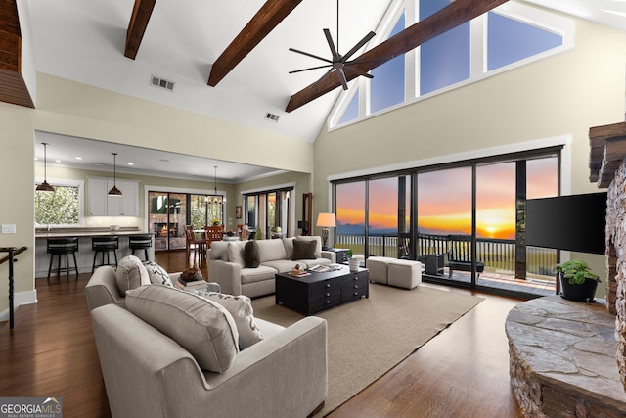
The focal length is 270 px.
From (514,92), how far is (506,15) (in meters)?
1.38

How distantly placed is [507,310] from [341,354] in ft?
8.83

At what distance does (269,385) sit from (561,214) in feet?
9.86

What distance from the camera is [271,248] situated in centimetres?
510

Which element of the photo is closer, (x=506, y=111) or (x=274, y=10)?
(x=274, y=10)

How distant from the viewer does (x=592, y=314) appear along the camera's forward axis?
225 centimetres

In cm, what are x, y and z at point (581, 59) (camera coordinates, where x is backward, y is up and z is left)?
(-385, 213, -382)

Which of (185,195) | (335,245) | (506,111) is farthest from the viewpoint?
(185,195)

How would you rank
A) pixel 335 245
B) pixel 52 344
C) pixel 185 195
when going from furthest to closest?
pixel 185 195 → pixel 335 245 → pixel 52 344

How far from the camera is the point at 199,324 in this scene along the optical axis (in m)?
1.17

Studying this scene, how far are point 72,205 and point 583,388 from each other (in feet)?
36.0

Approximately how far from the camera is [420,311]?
3629 mm

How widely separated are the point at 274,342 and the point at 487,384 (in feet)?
5.90

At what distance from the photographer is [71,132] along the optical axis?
435cm

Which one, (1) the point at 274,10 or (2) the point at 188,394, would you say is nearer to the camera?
(2) the point at 188,394

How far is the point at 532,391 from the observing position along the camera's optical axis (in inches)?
64.4

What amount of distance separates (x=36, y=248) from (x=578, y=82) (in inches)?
402

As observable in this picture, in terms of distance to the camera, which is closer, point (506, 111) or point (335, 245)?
point (506, 111)

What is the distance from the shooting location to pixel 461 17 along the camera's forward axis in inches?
158

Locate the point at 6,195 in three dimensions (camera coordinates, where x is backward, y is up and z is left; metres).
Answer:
(-3.81, 0.19, 4.32)

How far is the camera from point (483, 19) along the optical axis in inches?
189

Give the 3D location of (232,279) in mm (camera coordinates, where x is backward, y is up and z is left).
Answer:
(-4055, -1055, 1208)

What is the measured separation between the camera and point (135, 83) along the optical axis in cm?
477
